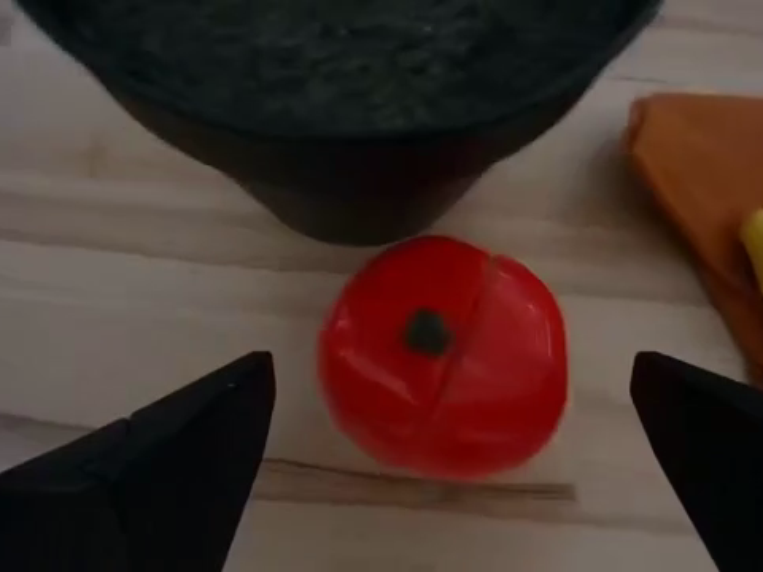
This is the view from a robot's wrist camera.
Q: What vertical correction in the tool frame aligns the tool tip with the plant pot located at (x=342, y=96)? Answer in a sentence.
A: In the gripper's frame, the plant pot sits relative to its pointing line, up or down, at 5.7 centimetres up.
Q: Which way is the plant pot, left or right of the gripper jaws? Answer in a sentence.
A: With respect to the fingers, the plant pot is located on the left.
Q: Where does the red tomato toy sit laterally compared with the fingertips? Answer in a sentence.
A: The left/right displacement of the red tomato toy relative to the tool tip is 0.3 centimetres left.
